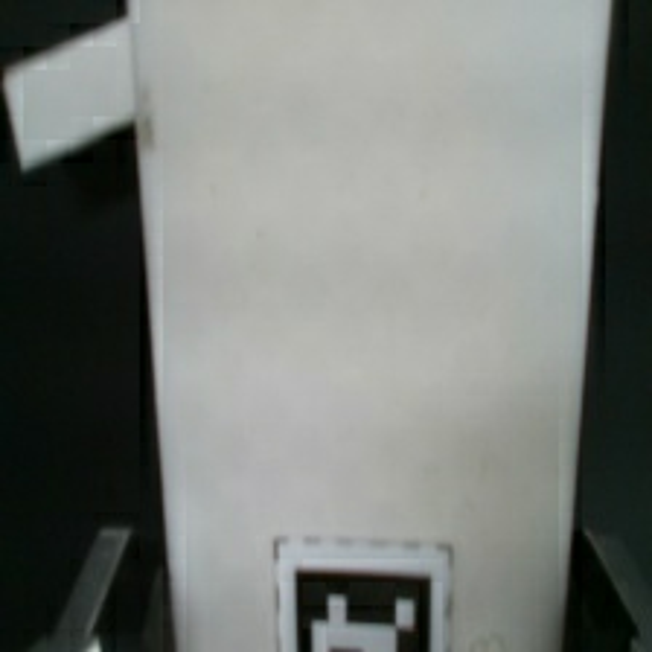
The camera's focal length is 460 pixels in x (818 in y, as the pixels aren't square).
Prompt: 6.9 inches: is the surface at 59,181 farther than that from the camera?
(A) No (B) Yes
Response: (B) Yes

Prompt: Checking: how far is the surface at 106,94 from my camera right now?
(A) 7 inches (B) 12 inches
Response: (A) 7 inches

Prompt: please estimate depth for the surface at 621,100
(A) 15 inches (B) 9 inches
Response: (B) 9 inches

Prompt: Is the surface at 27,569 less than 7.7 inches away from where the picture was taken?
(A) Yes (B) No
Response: (B) No

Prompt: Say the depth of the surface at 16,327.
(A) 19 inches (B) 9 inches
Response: (B) 9 inches

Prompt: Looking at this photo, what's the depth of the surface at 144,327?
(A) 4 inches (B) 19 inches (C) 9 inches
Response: (C) 9 inches

